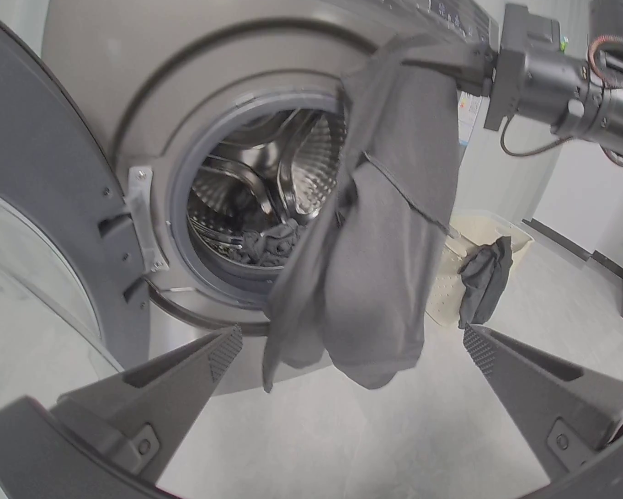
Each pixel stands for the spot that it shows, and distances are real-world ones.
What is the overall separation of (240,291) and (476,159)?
1279 millimetres

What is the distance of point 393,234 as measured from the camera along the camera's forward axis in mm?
187

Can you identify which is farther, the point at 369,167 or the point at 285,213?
the point at 285,213

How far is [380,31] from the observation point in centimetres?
18.7

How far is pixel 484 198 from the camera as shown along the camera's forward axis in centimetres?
123.9

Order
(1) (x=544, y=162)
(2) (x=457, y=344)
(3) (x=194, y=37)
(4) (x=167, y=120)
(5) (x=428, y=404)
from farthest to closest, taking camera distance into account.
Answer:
(1) (x=544, y=162) > (2) (x=457, y=344) > (5) (x=428, y=404) > (4) (x=167, y=120) > (3) (x=194, y=37)

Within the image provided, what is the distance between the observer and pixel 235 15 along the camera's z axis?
14.8 centimetres

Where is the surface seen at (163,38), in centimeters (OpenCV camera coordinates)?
(-13.9, -17.4, 14.2)

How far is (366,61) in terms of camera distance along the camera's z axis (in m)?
0.212

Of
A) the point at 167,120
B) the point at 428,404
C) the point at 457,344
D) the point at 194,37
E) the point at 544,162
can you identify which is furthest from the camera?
the point at 544,162

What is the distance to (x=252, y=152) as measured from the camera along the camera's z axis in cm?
50.8

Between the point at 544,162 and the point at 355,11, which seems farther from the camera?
the point at 544,162

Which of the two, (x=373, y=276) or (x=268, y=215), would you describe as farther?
(x=268, y=215)

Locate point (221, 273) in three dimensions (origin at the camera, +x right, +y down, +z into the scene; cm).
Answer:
(-13.7, 3.9, 36.2)

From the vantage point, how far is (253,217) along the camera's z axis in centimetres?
63.9

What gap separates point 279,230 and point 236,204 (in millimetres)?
180

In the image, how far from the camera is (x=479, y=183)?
112.5 centimetres

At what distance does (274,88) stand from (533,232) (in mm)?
2602

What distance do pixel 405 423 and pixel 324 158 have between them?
719mm

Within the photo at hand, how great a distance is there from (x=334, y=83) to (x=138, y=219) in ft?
0.872

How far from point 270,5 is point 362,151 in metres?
0.167

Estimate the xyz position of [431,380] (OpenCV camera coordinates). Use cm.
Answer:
(33.3, 39.8, 60.6)

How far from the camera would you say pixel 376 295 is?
0.655 ft
